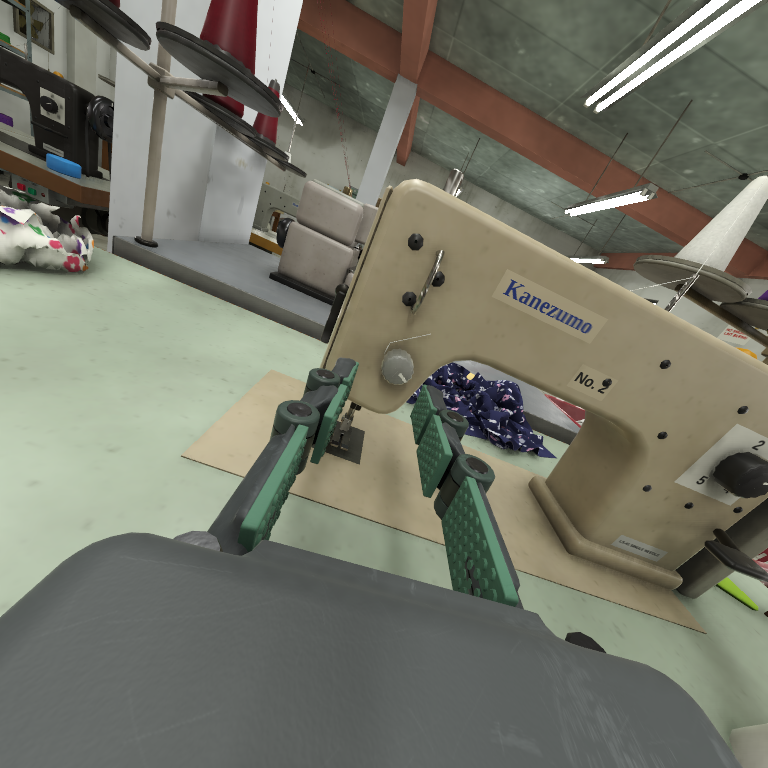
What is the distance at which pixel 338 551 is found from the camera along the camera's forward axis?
0.674 feet

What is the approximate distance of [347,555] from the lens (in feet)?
0.675

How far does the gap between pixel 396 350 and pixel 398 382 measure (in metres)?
0.025

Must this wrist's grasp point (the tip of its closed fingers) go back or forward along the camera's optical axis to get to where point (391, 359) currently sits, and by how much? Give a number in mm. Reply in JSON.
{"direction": "forward", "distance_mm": 41}

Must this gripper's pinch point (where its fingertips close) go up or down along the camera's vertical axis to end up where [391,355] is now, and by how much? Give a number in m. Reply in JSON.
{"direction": "up", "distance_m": 0.032}

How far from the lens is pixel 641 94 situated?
101.19 inches

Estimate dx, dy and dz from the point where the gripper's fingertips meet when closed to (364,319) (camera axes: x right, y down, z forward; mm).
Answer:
(-15, -59, 50)

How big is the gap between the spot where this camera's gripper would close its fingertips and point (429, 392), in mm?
28

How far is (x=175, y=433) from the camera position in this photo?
235mm

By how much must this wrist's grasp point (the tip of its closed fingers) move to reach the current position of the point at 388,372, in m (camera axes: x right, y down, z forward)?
(0.003, -0.020, 0.044)

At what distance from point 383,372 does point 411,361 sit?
0.90 inches

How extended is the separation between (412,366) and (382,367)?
22 mm

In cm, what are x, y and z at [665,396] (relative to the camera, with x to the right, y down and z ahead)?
(22.6, 1.0, 23.8)

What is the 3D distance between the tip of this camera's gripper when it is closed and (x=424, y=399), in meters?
0.023

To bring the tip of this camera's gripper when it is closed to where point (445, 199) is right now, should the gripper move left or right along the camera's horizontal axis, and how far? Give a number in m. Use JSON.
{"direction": "right", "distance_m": 0.039}

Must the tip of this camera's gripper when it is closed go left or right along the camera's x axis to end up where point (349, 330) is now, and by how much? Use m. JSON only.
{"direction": "left", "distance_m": 0.026}

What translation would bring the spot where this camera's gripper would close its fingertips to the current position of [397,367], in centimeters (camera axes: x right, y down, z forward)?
(0.9, -2.3, 4.3)

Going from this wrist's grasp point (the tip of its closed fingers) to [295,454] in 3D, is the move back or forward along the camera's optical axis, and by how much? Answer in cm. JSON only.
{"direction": "back", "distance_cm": 8.0}

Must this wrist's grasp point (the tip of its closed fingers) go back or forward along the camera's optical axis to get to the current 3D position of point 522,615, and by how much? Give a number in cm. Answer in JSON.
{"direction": "back", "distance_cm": 11.7}

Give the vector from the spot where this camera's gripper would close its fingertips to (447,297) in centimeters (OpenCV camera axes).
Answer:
(4.5, -7.3, 4.2)
